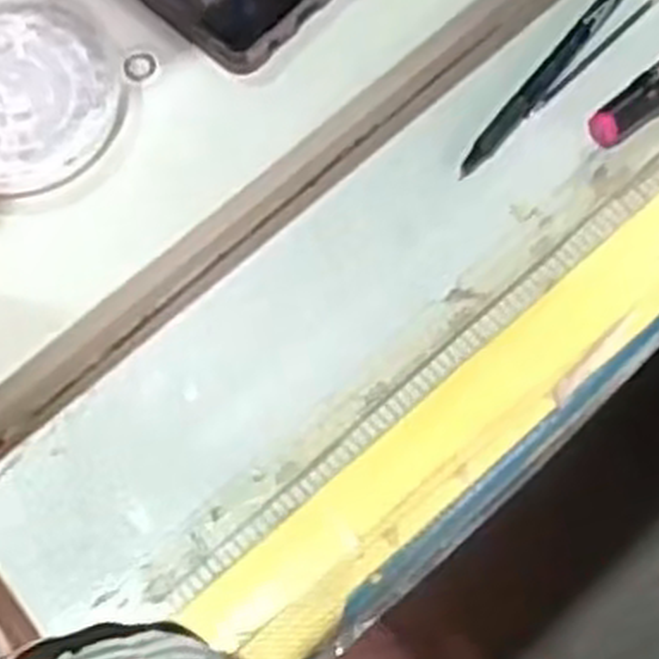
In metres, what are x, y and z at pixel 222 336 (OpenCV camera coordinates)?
(-0.046, 0.004, 0.465)

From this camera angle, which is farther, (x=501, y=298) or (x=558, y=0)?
(x=558, y=0)

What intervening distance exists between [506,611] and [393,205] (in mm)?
765

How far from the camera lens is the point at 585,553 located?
46.87 inches

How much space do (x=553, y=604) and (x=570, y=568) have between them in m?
0.046

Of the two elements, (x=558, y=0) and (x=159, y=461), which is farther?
(x=558, y=0)

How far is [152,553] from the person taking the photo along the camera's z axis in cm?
43.4

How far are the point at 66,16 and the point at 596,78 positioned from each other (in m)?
0.236

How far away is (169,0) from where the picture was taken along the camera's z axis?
45.3 cm

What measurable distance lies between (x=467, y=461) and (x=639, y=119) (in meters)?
0.175

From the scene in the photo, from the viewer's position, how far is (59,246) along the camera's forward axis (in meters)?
0.426

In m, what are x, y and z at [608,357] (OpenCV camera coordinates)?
(0.119, 0.013, 0.467)

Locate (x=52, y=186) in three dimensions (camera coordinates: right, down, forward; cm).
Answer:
(-10.9, -5.5, 43.1)

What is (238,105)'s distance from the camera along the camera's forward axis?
449 mm

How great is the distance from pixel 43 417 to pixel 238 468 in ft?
0.281

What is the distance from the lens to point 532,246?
490 mm

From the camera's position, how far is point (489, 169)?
0.497 m

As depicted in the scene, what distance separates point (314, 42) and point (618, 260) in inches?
6.32

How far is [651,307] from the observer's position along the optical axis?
0.475m

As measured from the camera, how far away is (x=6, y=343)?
41.2 cm
